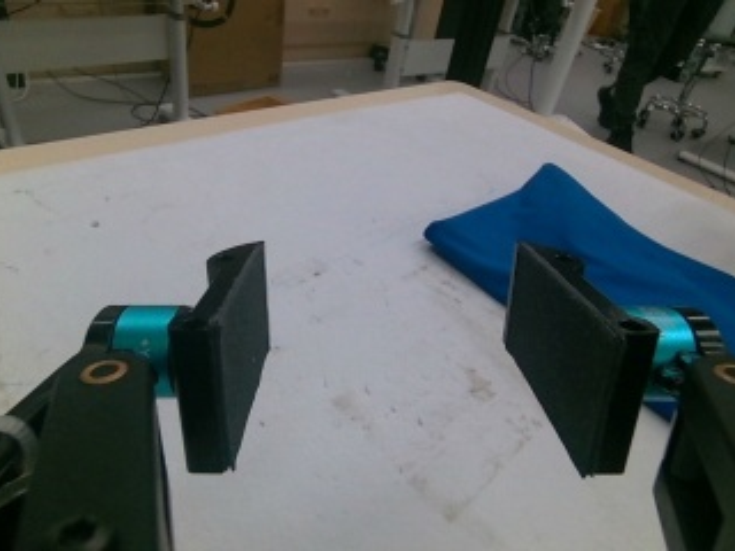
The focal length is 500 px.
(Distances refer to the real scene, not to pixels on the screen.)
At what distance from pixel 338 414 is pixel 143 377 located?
0.586 ft

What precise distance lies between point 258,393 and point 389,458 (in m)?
0.068

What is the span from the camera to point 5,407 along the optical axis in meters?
0.204

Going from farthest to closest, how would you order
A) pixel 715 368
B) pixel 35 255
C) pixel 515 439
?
pixel 35 255
pixel 515 439
pixel 715 368

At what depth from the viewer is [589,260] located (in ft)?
1.241

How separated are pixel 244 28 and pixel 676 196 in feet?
6.780

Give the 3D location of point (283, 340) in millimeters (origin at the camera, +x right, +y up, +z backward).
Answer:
(-46, -35, -268)

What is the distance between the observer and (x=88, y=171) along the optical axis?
14.60 inches

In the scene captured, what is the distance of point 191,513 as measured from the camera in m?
0.186

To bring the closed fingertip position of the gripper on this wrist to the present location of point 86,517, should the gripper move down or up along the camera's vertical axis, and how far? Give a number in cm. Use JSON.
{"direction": "down", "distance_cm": 1.7}

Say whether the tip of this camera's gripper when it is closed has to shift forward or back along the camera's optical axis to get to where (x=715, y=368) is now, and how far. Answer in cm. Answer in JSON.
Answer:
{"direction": "back", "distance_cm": 4.2}

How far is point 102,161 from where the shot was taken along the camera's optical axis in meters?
0.387

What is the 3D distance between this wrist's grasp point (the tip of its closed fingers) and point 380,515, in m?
0.126

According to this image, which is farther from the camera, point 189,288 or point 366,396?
point 189,288

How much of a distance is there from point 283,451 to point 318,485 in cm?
2.1

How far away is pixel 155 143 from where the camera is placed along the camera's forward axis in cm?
42.8

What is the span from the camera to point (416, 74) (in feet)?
6.823

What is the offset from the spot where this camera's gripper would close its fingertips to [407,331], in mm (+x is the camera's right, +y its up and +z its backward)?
(18, -27, -181)

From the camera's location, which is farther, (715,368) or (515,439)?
(515,439)

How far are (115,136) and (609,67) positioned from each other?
4300mm

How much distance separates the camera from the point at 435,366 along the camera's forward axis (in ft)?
0.901

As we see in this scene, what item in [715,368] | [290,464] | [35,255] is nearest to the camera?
[715,368]

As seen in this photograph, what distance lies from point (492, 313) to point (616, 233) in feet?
0.533

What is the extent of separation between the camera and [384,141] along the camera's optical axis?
1.755ft

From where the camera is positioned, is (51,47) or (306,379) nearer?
(306,379)

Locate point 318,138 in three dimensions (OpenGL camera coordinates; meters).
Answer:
(-0.051, 0.139, -0.503)

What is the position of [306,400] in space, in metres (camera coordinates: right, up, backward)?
(-0.030, -0.060, -0.239)
